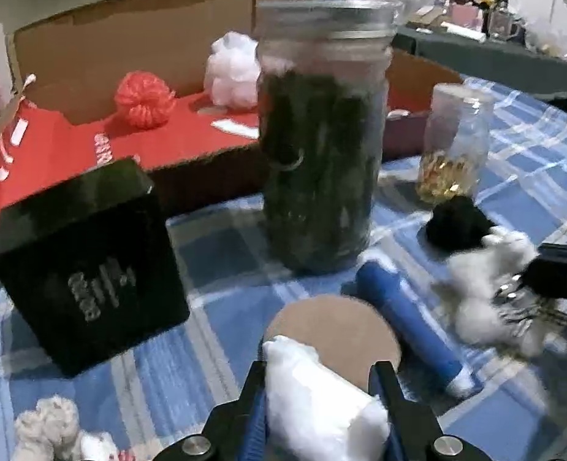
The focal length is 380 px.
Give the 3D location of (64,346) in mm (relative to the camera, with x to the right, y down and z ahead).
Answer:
(-90, 43, 130)

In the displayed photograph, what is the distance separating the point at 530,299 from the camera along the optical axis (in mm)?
146

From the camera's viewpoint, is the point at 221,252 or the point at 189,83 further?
the point at 189,83

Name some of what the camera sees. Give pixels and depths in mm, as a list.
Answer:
- blue tube (409, 315): 143 mm
- white cotton wad (323, 426): 85 mm
- black cube box (90, 260): 124 mm
- flat brown round disc (335, 334): 145 mm

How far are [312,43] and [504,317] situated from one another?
13.8 cm

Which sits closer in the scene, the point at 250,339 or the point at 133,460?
the point at 133,460

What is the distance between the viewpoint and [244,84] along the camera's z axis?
352mm

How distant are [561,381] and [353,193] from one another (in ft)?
0.427

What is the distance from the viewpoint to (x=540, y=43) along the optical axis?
3.968ft

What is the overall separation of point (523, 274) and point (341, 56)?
0.124m

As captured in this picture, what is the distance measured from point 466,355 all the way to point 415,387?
3.1 centimetres

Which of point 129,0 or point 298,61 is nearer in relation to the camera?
point 298,61

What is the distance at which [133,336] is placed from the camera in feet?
0.492

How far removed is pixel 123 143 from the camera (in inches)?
12.63

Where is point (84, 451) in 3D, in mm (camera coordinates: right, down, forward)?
(-69, 70, 98)

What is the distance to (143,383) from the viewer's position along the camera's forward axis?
0.137 metres

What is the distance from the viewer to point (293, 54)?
5.14 inches

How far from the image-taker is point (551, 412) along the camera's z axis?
0.376 feet
